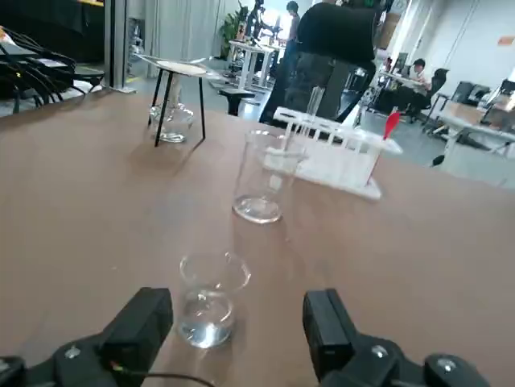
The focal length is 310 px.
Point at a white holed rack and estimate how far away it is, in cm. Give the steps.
Position in the image: (340, 160)
Edge pixels: (323, 184), (341, 124)
Span in the image = √((341 − 323)² + (184 − 124)²) = 63 px
Physical span ≈ 10.8 cm
Depth = focal length × physical span ÷ span in the image = 310 × 10.8 ÷ 63 = 53.1 cm
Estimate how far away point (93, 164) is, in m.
0.430
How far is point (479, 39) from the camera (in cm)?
519.8
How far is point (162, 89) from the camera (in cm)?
59.5
